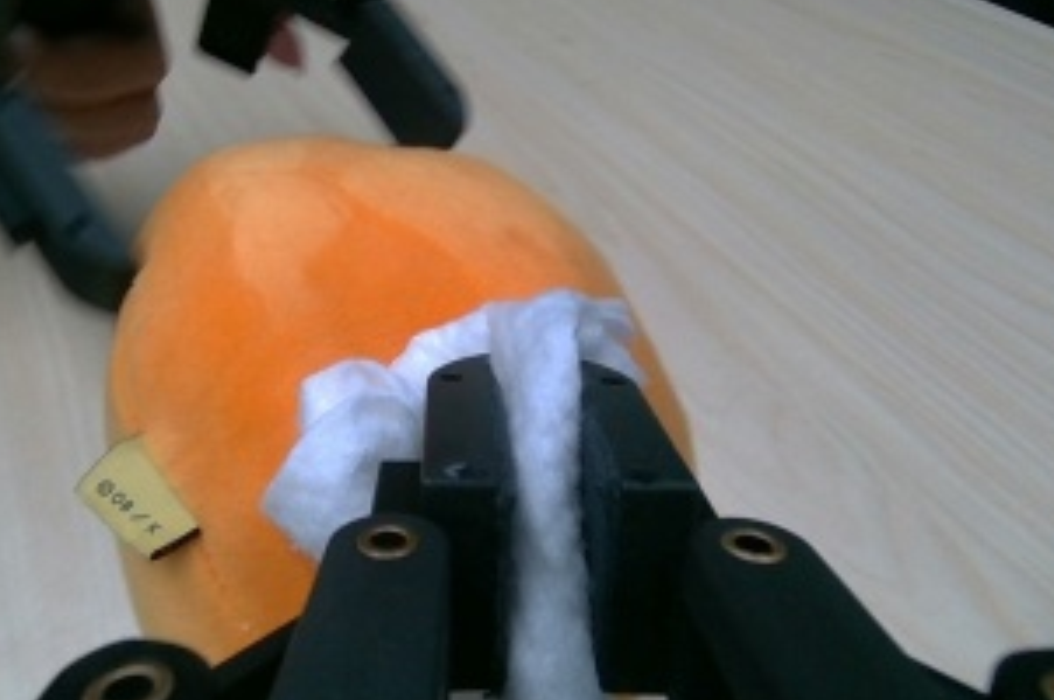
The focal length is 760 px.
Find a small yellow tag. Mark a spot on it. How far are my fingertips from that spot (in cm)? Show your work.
Where the fingertips would meet: at (507, 408), depth ≈ 11.2 cm
Small yellow tag: at (124, 495), depth ≈ 11.3 cm
Forward = object depth − fingertip depth = 11.3 − 11.2 = 0.1 cm
Right of the fingertips ≈ -5.7 cm
Down from the fingertips ≈ 1.3 cm
Straight-line distance = √(forward² + right² + down²) = √(0.1² + (-5.7)² + 1.3²) = 5.8 cm
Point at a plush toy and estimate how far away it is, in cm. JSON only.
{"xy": [341, 253], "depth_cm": 12.3}
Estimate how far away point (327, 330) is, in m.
0.112
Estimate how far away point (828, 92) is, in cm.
38.0
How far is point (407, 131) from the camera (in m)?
0.185
